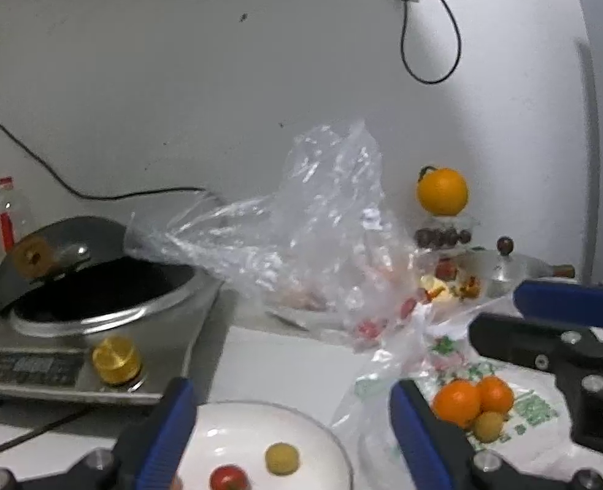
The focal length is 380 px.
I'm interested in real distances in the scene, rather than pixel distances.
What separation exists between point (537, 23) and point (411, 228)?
0.70 m

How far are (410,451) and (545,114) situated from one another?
985 millimetres

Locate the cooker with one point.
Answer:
[90,344]

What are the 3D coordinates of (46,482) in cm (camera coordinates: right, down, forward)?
(-6.0, 5.4, 6.0)

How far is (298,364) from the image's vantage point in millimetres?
417

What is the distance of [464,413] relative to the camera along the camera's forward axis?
26.5 cm

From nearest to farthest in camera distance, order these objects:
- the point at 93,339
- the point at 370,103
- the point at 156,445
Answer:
1. the point at 156,445
2. the point at 93,339
3. the point at 370,103

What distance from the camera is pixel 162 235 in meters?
0.48

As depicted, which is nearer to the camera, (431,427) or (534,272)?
(431,427)

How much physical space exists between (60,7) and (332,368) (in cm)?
90.4

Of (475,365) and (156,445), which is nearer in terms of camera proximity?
(156,445)

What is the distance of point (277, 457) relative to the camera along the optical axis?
0.24 m

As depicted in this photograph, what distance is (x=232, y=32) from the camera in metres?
0.66

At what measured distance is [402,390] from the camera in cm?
10.6

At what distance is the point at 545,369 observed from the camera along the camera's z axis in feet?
0.33

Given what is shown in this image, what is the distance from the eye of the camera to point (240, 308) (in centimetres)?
59.4

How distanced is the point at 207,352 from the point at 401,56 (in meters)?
0.68

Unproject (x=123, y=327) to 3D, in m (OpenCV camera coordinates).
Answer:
(-0.180, 0.080, 0.344)
